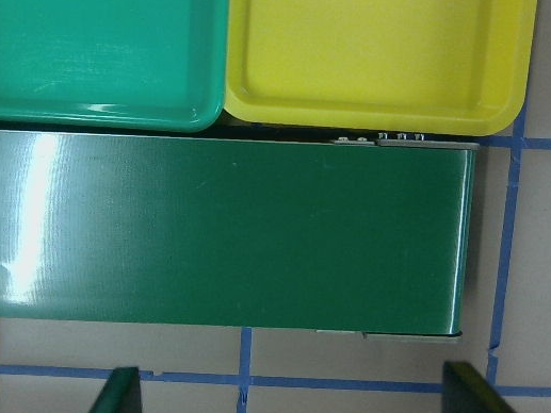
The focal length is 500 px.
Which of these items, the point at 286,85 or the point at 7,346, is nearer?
the point at 286,85

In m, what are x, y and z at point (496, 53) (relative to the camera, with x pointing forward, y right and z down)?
(0.435, 0.191, -0.132)

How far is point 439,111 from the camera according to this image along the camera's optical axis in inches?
17.45

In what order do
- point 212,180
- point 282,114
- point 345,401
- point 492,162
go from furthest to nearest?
1. point 345,401
2. point 492,162
3. point 282,114
4. point 212,180

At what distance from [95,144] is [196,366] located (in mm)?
236

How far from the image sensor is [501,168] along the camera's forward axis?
0.461 m

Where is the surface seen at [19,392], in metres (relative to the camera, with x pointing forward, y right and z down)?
(0.478, -0.251, 0.183)

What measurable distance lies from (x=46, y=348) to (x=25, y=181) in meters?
0.183

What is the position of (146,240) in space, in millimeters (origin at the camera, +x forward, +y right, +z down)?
(392, -103, 27)

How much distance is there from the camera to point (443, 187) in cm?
39.4

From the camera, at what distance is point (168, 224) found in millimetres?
390

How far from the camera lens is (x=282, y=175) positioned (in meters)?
0.388

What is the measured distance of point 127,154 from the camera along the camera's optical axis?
0.381 meters

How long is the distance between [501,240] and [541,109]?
124 mm

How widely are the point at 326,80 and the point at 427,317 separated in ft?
0.720

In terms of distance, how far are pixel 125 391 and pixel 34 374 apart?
0.414 m

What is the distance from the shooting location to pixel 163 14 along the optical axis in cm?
42.4

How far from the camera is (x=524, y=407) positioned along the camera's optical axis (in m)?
0.500

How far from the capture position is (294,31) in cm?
43.5

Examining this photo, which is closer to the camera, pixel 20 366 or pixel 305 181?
pixel 305 181

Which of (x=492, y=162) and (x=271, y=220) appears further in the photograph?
(x=492, y=162)

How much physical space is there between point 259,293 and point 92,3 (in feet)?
0.945

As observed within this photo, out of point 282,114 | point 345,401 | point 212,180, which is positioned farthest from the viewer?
point 345,401
